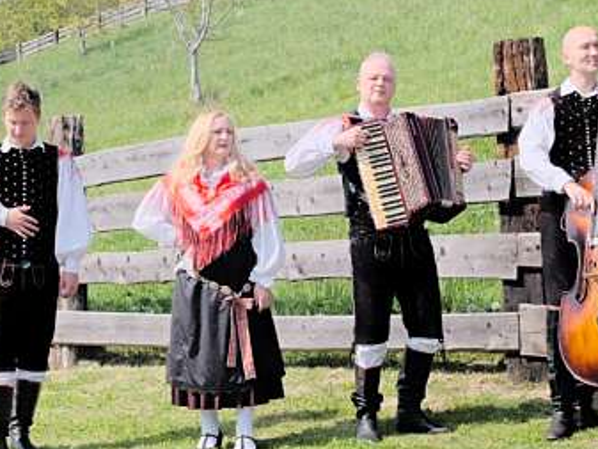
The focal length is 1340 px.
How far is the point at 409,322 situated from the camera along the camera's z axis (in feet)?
21.6

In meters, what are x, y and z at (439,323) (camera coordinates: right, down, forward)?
(0.68, 0.48, 6.58)

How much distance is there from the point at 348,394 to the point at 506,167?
5.09 feet

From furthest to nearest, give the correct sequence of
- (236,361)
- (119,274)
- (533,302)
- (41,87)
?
(41,87) → (119,274) → (533,302) → (236,361)

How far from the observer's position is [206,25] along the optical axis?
91.0 feet

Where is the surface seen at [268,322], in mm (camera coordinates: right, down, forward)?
(-143, 459, 6303)

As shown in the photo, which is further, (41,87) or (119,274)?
(41,87)

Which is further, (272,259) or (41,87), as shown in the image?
(41,87)

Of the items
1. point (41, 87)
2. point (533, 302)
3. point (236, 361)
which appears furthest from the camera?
point (41, 87)

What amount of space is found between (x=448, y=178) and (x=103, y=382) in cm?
333

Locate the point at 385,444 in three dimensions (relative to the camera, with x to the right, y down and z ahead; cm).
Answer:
(40, 102, 627)

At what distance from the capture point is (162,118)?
24145mm

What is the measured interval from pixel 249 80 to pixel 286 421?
1885cm

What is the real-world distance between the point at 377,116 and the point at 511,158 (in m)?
1.20

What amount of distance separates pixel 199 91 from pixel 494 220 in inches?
642

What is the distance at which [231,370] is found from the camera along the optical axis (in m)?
6.16

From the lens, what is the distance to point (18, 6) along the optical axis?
5428 cm

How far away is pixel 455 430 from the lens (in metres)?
6.53

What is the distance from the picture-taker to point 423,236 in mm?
6466

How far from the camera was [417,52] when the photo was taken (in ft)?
71.8

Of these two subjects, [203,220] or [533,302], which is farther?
[533,302]

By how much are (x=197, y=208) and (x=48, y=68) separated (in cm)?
3513

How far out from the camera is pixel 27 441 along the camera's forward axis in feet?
21.2
